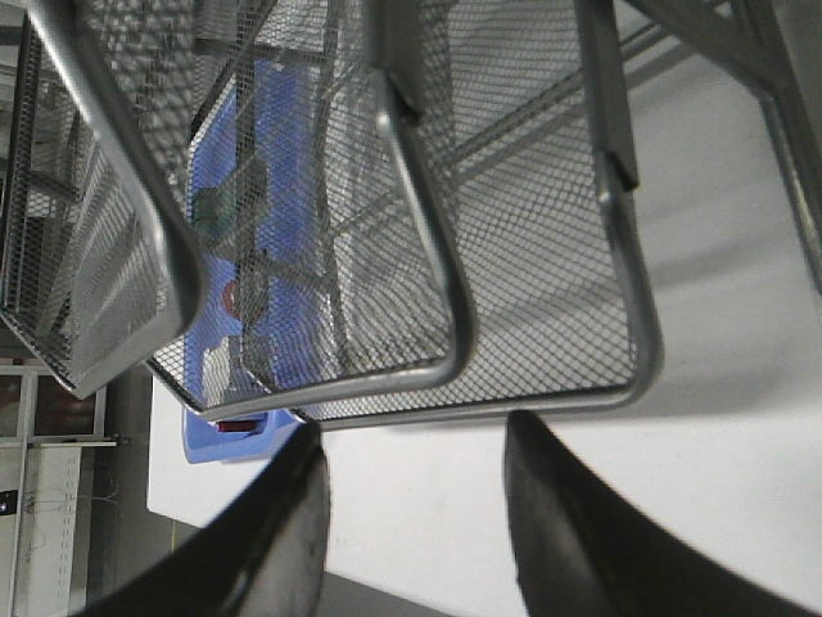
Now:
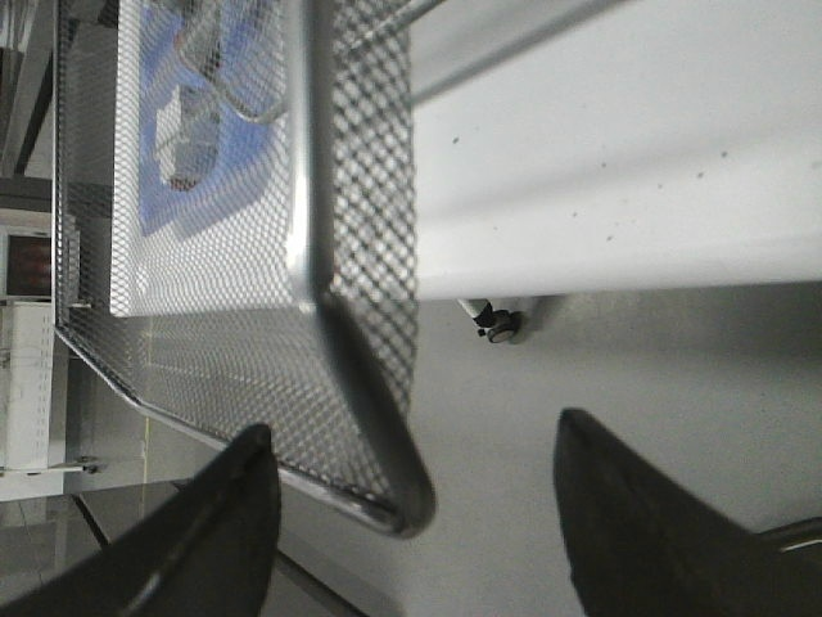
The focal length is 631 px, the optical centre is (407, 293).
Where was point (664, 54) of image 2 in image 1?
[707, 494]
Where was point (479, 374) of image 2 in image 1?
hidden
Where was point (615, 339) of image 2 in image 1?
hidden
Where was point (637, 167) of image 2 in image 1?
hidden
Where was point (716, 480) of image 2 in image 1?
out of view
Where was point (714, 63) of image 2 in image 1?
[757, 523]
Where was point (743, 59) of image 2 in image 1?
[784, 530]
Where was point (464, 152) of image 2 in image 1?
hidden
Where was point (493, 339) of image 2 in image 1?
hidden
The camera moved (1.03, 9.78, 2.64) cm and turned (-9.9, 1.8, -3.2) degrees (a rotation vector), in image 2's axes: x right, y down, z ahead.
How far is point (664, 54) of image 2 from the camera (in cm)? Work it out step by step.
Same point in image 1: (707, 494)
Lens distortion: small
With the camera's turn undone = (707, 494) rotated by (9.9, -1.8, 3.2) degrees = (664, 392)
Shift in y = 392 - 54 = 338 px
Pixels from centre = 392 - 293 = 99 px
Depth = (focal length · move down - pixels from centre · move ahead) / shift = (631 · 9.78 - 99 · 2.64) / 338 = (6171.18 - 261.36) / 338 = 5909.82 / 338 = 17.5 cm
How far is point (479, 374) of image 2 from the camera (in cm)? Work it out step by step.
Same point in image 1: hidden, so can't triangulate
Depth ≈ 137.7 cm
